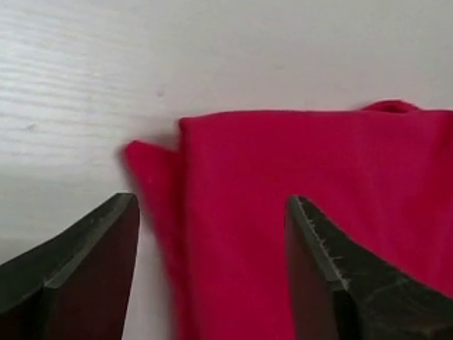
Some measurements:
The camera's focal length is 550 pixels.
Operator: The fabric @ <399, 174>: still ahead of the fingertips after they advance 260 mm in the direction they face?
Robot: No
Operator: How far left/right must the TCP travel to sit in line with the fabric @ <399, 174>? No need to be exact.
Robot: Right by 101 mm
